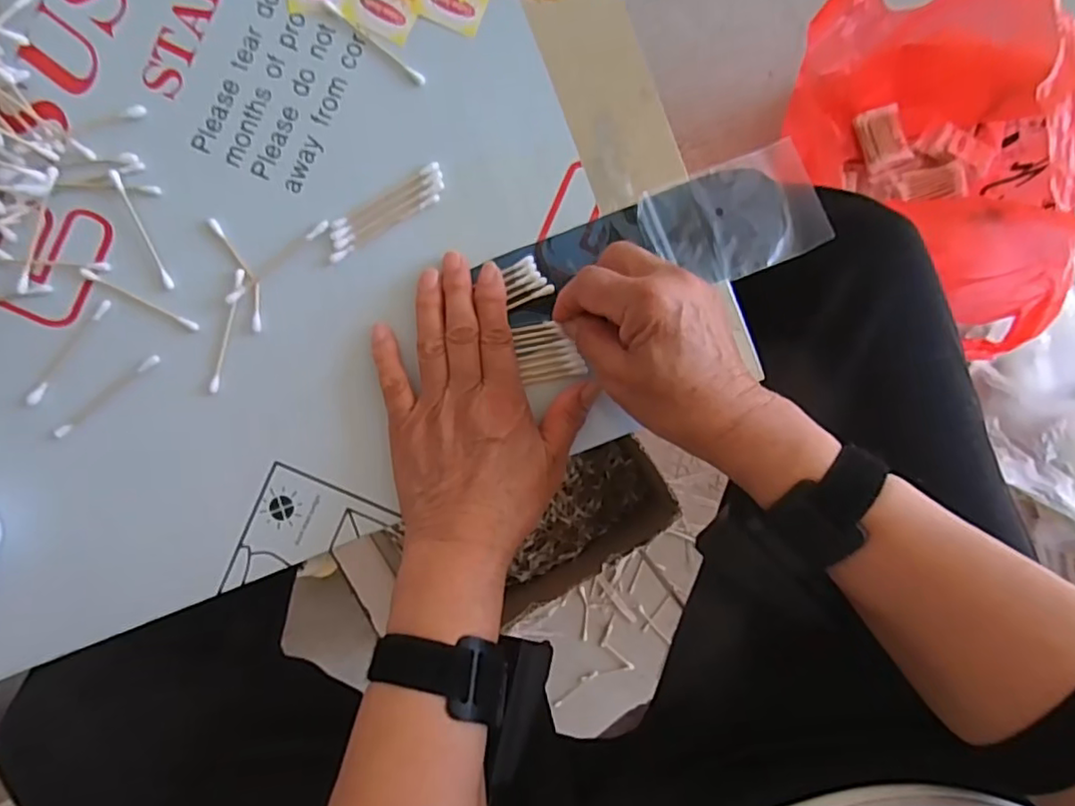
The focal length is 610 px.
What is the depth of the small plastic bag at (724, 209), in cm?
36.3
